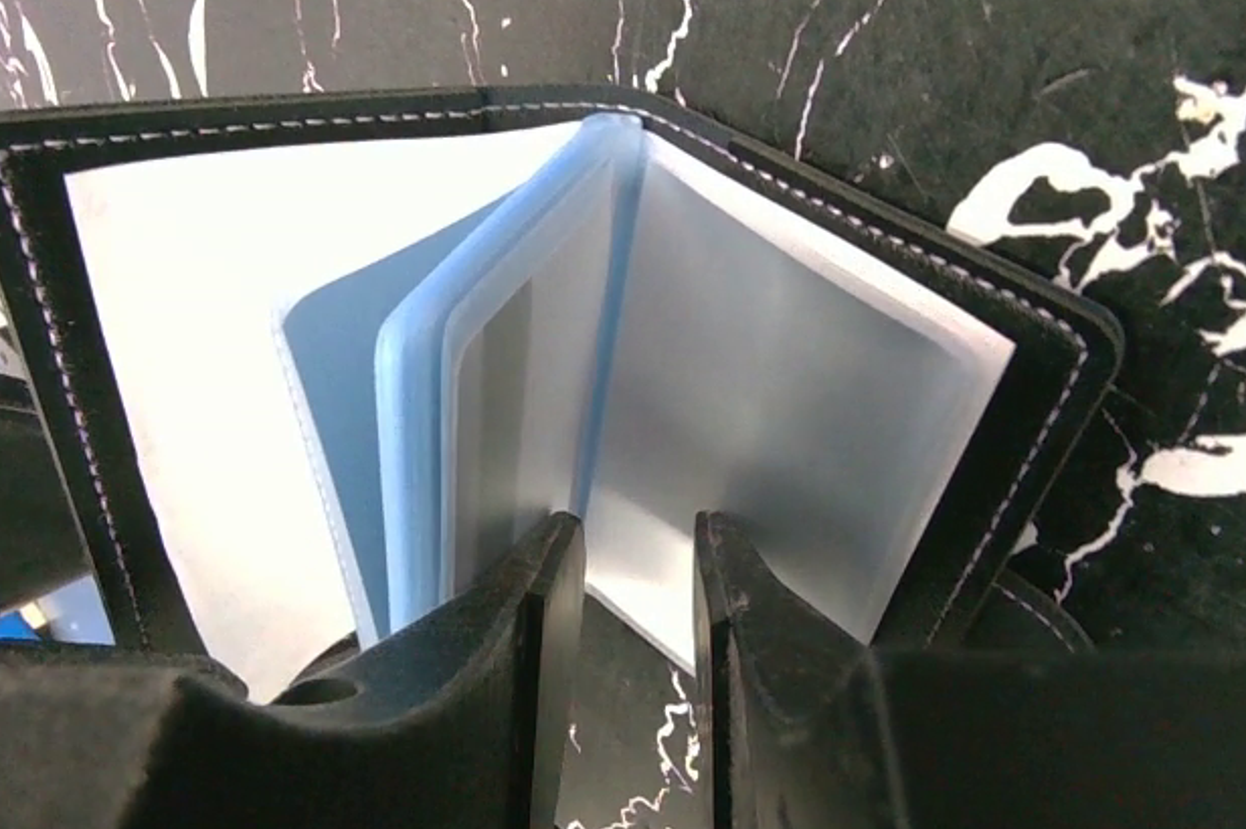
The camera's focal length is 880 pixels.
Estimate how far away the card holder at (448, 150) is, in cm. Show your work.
True span ≈ 13.4 cm
Opposite edges: (41, 406), (1120, 342)
Apparent span = √((1120 − 41)² + (406 − 342)²) = 1081 px
Depth = focal length × true span / apparent span = 880 × 13.4 / 1081 = 10.9 cm
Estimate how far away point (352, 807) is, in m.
0.05
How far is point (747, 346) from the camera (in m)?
0.13
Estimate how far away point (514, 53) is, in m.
0.14
